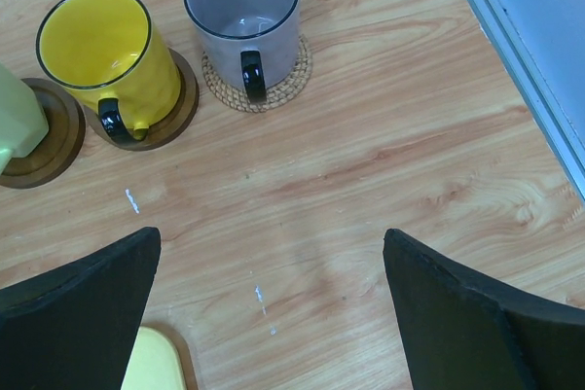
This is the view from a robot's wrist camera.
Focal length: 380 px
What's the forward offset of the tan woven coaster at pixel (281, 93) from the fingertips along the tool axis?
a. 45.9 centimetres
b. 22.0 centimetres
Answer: b
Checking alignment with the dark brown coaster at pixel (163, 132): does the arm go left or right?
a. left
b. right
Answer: a
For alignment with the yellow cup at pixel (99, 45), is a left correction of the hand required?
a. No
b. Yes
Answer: b
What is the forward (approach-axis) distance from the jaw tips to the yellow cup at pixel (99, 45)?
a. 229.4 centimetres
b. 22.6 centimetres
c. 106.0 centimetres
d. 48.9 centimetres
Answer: b
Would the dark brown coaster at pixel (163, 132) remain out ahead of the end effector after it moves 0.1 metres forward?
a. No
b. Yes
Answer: b
